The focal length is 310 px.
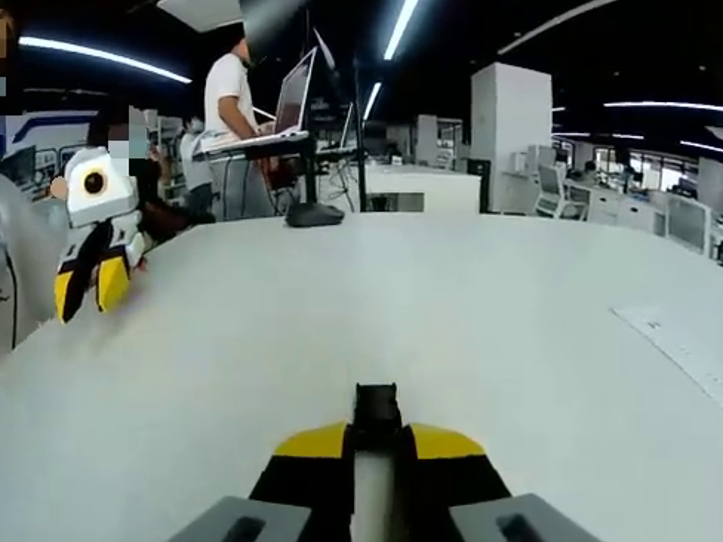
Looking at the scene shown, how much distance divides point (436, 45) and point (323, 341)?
17.483 feet

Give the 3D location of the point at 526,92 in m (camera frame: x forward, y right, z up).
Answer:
(3.970, 2.598, 2.974)

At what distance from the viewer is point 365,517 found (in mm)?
84

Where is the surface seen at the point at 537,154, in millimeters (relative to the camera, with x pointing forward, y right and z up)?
(3456, 2268, 1580)

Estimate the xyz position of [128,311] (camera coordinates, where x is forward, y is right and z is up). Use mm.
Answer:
(245, -232, -35)

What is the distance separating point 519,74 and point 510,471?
5.621 metres

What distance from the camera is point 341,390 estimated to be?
0.500 feet

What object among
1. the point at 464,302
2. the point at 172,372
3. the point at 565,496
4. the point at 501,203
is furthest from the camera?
the point at 501,203

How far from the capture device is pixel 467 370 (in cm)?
16.0

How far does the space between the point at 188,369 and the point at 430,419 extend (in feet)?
0.475

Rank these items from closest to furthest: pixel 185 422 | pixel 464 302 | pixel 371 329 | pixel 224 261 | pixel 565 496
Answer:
pixel 565 496, pixel 185 422, pixel 371 329, pixel 464 302, pixel 224 261

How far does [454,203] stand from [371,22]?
3.180 m

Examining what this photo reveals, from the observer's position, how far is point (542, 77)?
386.1 centimetres

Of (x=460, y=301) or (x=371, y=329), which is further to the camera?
(x=460, y=301)

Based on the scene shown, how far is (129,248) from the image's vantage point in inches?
8.48

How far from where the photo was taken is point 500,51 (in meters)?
3.718

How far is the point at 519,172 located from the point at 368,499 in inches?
186.19

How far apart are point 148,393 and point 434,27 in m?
4.942

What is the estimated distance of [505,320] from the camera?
209mm

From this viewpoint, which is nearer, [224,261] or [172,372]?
[172,372]

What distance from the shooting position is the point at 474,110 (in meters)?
4.628

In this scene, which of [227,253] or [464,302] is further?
[227,253]

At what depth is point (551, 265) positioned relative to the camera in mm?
321
